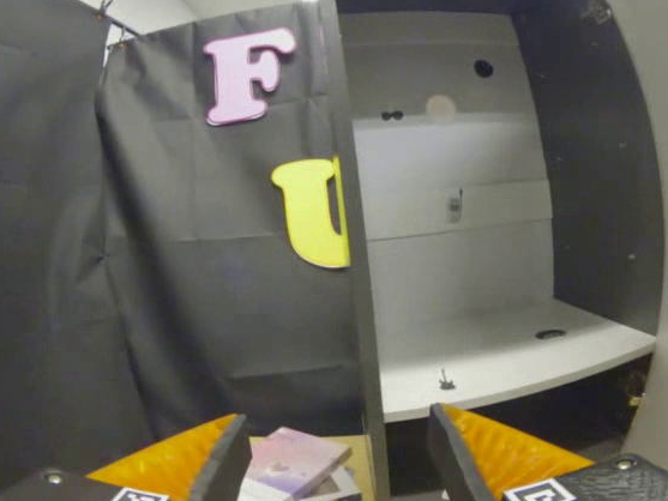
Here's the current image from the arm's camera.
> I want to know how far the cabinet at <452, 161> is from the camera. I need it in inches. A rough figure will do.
Approximately 25 in.
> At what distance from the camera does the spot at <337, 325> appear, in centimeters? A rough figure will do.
97 cm from the camera.
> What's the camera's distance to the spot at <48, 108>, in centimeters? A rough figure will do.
76 cm from the camera.
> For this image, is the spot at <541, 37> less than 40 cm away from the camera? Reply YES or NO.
NO
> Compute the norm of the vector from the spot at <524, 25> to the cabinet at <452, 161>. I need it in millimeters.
352 mm or so.
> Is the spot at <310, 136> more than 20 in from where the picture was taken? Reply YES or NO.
YES
